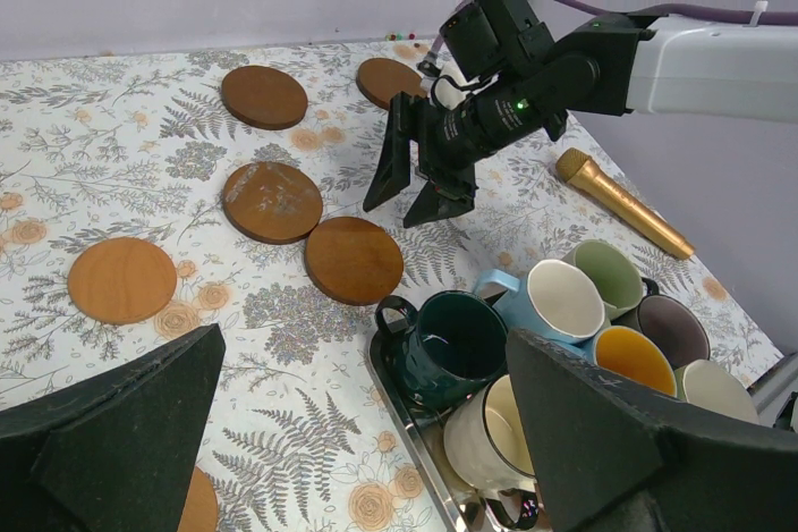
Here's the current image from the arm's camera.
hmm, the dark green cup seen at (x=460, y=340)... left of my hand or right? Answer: right
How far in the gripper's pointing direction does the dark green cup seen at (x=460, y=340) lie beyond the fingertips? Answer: 18.3 cm
